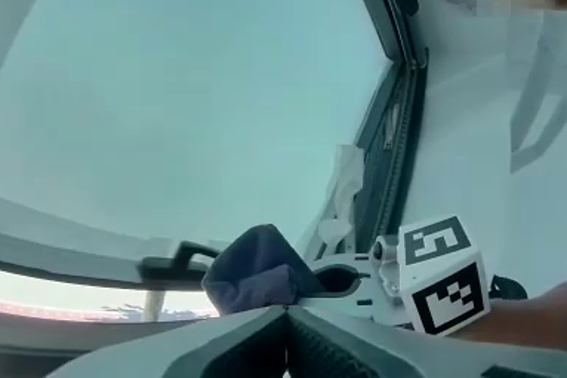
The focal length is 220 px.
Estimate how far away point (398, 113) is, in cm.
60.4
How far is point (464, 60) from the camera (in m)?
0.55
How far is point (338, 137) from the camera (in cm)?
57.6
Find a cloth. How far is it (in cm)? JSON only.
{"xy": [255, 266], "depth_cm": 19.1}
